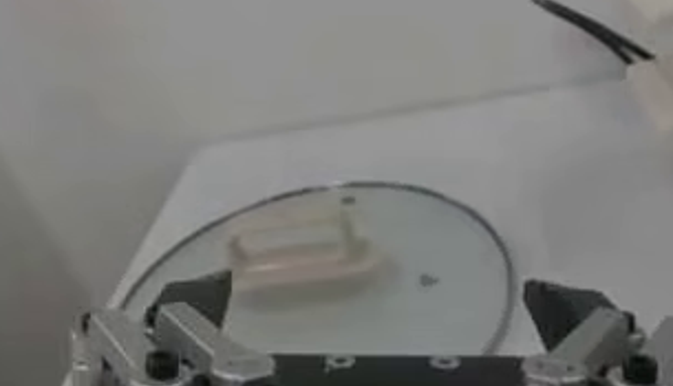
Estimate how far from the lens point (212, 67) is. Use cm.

It's roughly 71.8 cm from the lens.

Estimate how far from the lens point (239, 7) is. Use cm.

It's roughly 68.3 cm from the lens.

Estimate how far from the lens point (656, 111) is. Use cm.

It's roughly 36.7 cm from the lens.

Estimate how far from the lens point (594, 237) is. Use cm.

It's roughly 49.9 cm from the lens.

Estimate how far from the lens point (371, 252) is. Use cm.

It's roughly 49.1 cm from the lens.

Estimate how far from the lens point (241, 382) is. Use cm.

It's roughly 14.8 cm from the lens.

